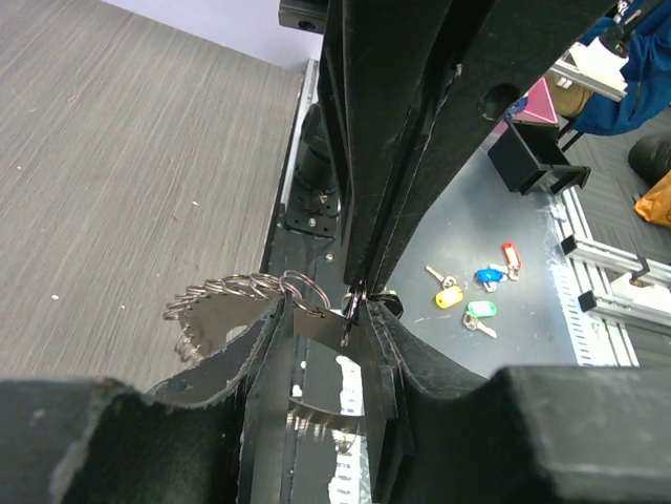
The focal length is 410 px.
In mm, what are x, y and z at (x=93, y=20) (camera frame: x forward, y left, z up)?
(636, 380, 365)

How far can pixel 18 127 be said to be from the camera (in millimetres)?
489

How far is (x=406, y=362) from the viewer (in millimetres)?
84

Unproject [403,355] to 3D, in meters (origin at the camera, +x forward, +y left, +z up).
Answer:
(0.089, -0.014, -0.022)

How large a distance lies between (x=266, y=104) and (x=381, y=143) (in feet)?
2.014

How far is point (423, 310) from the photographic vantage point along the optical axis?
54.6 cm

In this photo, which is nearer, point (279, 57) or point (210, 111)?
point (210, 111)

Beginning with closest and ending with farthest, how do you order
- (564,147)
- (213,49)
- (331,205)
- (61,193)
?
(61,193) < (331,205) < (213,49) < (564,147)

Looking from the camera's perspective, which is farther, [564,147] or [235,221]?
[564,147]

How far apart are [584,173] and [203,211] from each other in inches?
26.66

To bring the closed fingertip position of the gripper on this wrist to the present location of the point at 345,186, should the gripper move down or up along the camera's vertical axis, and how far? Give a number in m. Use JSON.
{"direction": "up", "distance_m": 0.043}

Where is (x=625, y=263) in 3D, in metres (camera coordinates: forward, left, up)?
(0.724, -0.514, -0.016)

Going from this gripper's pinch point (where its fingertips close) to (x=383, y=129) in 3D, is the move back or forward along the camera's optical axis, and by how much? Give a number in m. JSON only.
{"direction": "back", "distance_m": 0.048}

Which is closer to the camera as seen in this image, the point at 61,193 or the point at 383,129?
the point at 383,129

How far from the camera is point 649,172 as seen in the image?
2769 millimetres

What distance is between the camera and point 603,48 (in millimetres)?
1153

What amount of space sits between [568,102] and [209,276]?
1.245 meters

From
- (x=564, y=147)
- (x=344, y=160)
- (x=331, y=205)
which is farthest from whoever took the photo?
(x=564, y=147)

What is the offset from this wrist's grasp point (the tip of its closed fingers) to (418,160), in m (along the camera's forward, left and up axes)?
(-0.042, -0.025, 0.043)

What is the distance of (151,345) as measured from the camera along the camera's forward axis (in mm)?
407

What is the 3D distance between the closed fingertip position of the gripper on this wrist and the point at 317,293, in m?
0.344

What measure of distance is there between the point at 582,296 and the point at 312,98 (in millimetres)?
550

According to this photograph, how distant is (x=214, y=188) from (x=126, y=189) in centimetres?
10.4

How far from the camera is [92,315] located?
0.403 meters

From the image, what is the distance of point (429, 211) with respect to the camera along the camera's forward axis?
65.5 centimetres

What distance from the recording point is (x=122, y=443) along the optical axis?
0.106 feet

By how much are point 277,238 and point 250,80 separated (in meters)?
0.320
